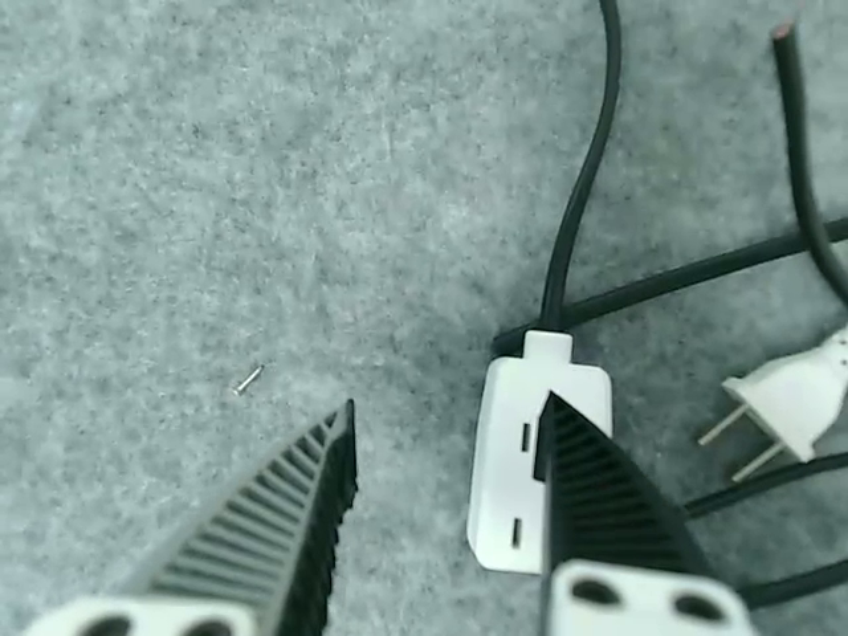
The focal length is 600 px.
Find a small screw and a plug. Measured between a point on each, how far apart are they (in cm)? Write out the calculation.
Small screw: pixel (248, 380), depth ≈ 16.1 cm
Plug: pixel (793, 396), depth ≈ 14.5 cm
Difference in the image plane ≈ 13.6 cm
Depth difference = 16.1 − 14.5 = 1.6 cm
Distance = √(difference in the image plane² + depth difference²) = √(13.6² + 1.6²) = 13.7 cm
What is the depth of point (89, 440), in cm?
16.3
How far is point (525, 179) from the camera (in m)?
0.162
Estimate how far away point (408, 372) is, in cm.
16.1
